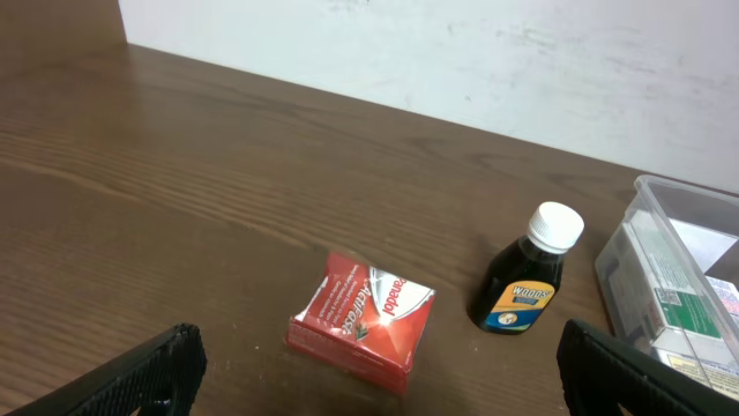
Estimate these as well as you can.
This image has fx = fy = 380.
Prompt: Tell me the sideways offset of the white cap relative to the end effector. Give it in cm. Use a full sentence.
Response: The side offset from the fingertips to the white cap works out to 11.5cm to the right.

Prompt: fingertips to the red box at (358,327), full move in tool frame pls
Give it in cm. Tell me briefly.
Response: Move the gripper 0.8cm to the left, 10.3cm down and 11.3cm forward.

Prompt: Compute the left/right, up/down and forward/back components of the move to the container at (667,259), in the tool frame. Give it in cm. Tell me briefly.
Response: Move the gripper 24.0cm to the right, 9.7cm down and 18.1cm forward.

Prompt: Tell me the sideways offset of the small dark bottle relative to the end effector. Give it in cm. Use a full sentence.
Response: The side offset from the fingertips to the small dark bottle works out to 10.4cm to the right.

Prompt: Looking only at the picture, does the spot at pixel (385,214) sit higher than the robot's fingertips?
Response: Yes.

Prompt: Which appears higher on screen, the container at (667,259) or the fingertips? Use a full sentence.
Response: In the picture, the container at (667,259) appears higher than the fingertips.

